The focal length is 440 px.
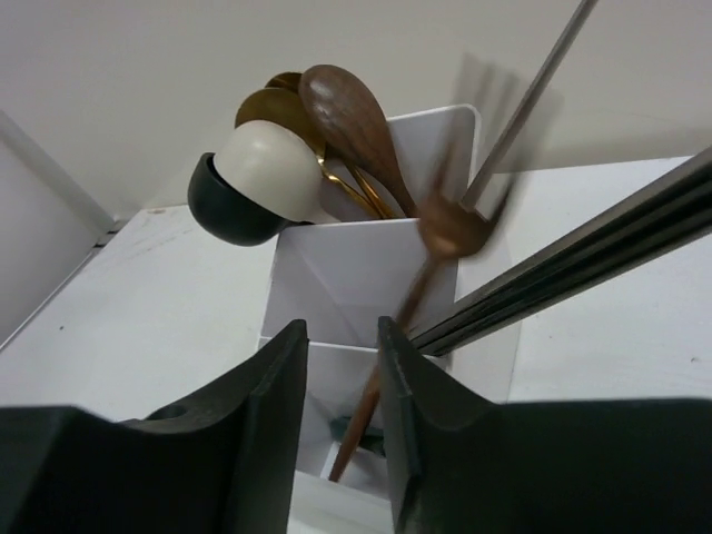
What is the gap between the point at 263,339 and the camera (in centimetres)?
20.1

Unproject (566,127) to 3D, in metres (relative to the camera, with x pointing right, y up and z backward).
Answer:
(0.158, 0.108, -0.329)

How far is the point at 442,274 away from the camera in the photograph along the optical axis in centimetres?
17.4

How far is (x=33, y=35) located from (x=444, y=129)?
0.49m

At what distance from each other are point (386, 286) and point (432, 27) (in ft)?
0.68

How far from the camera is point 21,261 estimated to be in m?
0.65

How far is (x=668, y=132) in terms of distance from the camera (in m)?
0.31

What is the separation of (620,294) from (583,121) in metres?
0.15

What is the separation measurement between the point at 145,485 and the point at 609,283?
269 millimetres

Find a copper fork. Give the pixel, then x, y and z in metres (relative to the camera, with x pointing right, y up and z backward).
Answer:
(451,228), at (0.034, 0.015, -0.162)

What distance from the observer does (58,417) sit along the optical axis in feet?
0.11

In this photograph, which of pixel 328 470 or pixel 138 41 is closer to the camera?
pixel 328 470

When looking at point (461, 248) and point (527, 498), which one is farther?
point (461, 248)

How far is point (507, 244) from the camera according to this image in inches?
11.93

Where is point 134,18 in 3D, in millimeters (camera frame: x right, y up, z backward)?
(-202, 227, -392)

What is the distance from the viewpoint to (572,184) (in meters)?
0.32

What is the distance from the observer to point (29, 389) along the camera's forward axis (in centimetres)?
43.2

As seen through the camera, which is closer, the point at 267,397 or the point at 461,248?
the point at 267,397
